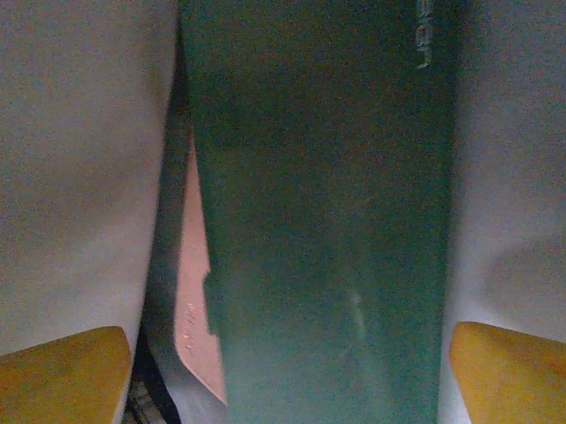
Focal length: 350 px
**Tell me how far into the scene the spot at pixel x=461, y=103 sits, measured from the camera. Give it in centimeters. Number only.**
10

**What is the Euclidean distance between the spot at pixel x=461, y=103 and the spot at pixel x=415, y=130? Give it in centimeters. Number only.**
2

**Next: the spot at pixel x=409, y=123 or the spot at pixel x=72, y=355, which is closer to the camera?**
spot at pixel x=72, y=355

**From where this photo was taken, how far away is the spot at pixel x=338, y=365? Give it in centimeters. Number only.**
11

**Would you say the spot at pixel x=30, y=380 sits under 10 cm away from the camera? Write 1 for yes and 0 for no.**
1

